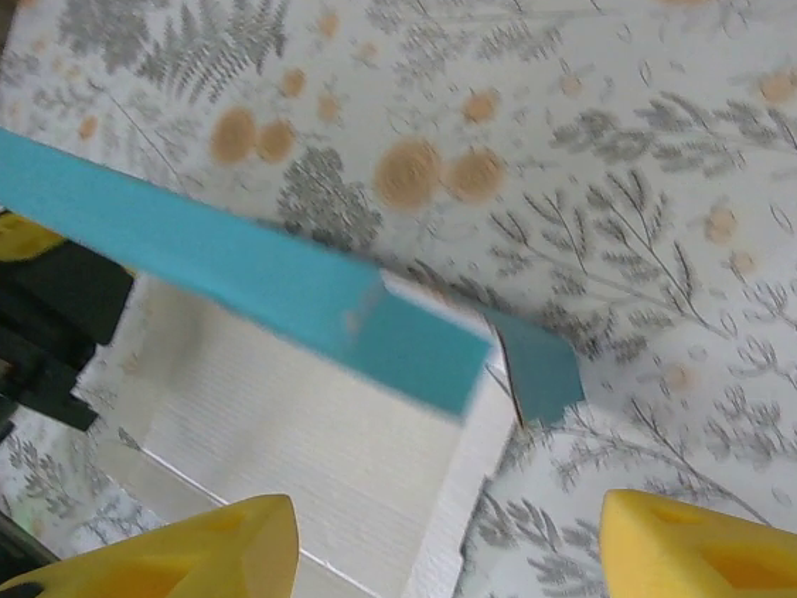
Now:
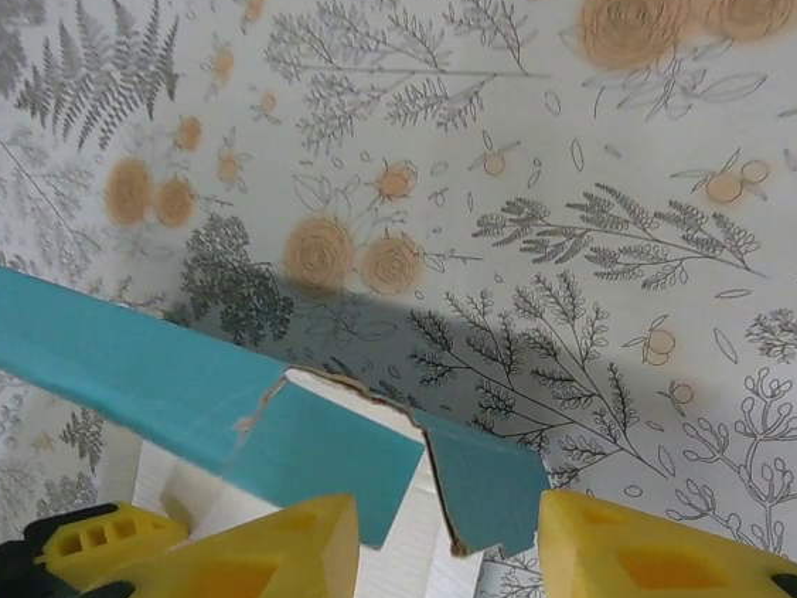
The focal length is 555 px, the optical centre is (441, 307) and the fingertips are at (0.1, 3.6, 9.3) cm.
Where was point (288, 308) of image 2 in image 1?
[376, 221]
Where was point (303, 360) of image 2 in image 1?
[389, 264]
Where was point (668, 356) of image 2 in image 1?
[729, 231]
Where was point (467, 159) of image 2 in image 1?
[546, 83]
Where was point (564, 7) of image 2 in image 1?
out of view
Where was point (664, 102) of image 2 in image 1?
[723, 23]
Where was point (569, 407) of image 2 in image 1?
[637, 282]
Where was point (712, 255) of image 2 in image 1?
[767, 143]
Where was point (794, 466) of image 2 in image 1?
out of view
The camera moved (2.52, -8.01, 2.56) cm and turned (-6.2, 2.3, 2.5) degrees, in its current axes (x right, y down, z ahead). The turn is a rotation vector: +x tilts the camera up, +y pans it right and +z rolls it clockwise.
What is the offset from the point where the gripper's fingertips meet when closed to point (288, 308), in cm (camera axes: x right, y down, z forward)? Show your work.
Match in image 1: (376, 221)
Lens distortion: small
Without the rotation = (376, 221) rotated by (6.2, -2.3, -2.5) degrees = (346, 161)
Shift in y = 161 − 308 = -147 px
Pixels from centre = 161 − 307 = -146 px
Depth = (focal length × move down − pixels from centre × move ahead) / shift = (555 × (-8.01) − (-146) × 2.56) / (-147) = (-4445.55 − (-373.76)) / (-147) = -4071.79 / (-147) = 27.7 cm
Right of the camera = (x − centre x) × depth / focal length = (288 − 441) × 27.7 / 555 = -7.6 cm
Down from the camera = (y − centre y) × depth / focal length = (308 − 307) × 27.7 / 555 = 0.0 cm
Offset = (right, down, depth) − fingertips = (-7.6, 0.0, 27.7) − (0.1, 3.6, 9.3) = (-7.7, -3.6, 18.4) cm
Between the fingers? no
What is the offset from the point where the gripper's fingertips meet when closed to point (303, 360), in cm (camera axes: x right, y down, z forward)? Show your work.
Match in image 1: (389, 264)
Lens distortion: small
Without the rotation = (389, 264) rotated by (6.2, -2.3, -2.5) degrees = (362, 205)
Shift in y = 205 − 360 = -155 px
Pixels from centre = 205 − 307 = -102 px
Depth = (focal length × move down − pixels from centre × move ahead) / shift = (555 × (-8.01) − (-102) × 2.56) / (-155) = (-4445.55 − (-261.12)) / (-155) = -4184.43 / (-155) = 27.0 cm
Right of the camera = (x − centre x) × depth / focal length = (303 − 441) × 27.0 / 555 = -6.7 cm
Down from the camera = (y − centre y) × depth / focal length = (360 − 307) × 27.0 / 555 = 2.6 cm
Offset = (right, down, depth) − fingertips = (-6.7, 2.6, 27.0) − (0.1, 3.6, 9.3) = (-6.8, -1.0, 17.7) cm
Between the fingers? no
